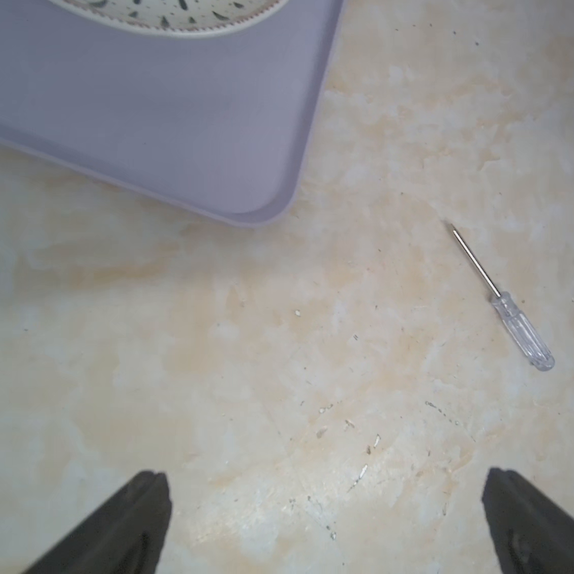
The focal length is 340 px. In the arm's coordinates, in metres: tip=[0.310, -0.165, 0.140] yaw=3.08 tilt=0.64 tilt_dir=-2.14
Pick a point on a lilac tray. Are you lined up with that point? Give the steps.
Lilac tray: at (181, 119)
Going straight down, the gripper lands at: (245, 387)
Offset right in the image ≈ -0.041 m
Offset up in the image ≈ 0.149 m
Image right, in the arm's axes = (cos(yaw), sin(yaw)) = (cos(3.08), sin(3.08)) = (-0.998, 0.062)
Image up, in the arm's axes = (-sin(yaw), cos(yaw)) = (-0.062, -0.998)
Move = offset right × image right + offset up × image up = -0.041 × (-0.998, 0.062) + 0.149 × (-0.062, -0.998) = (0.032, -0.151) m
New position = tip + move = (0.310, -0.165) + (0.032, -0.151) = (0.342, -0.316) m
Distance to move = √(0.032² + (-0.151)²) = 0.154 m
Lined up (within 0.02 m)? 0.154 ≥ 0.02, so no
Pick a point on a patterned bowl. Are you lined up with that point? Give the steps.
Patterned bowl: at (188, 0)
Going straight down, the gripper lands at: (245, 387)
Offset right in the image ≈ -0.039 m
Offset up in the image ≈ 0.212 m
Image right, in the arm's axes = (cos(yaw), sin(yaw)) = (cos(3.08), sin(3.08)) = (-0.998, 0.062)
Image up, in the arm's axes = (-sin(yaw), cos(yaw)) = (-0.062, -0.998)
Move = offset right × image right + offset up × image up = -0.039 × (-0.998, 0.062) + 0.212 × (-0.062, -0.998) = (0.026, -0.214) m
New position = tip + move = (0.310, -0.165) + (0.026, -0.214) = (0.336, -0.379) m
Distance to move = √(0.026² + (-0.214)²) = 0.216 m
Lined up (within 0.02 m)? 0.216 ≥ 0.02, so no
